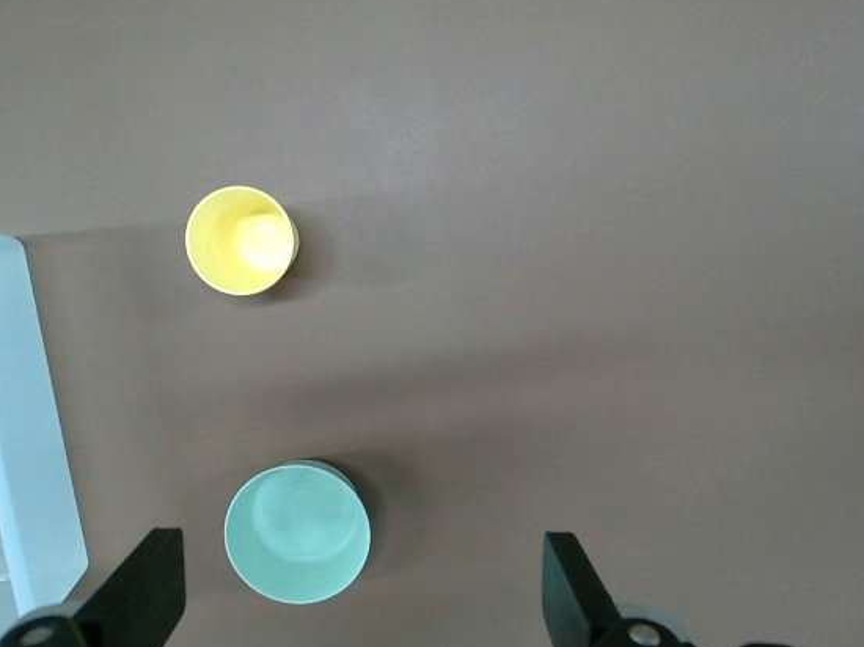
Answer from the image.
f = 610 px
- Which half of the photo, right or left, would you crop off to keep the yellow cup?
- right
- Which way should the camera pan to bring the yellow cup to the middle of the frame: left or right?
- left
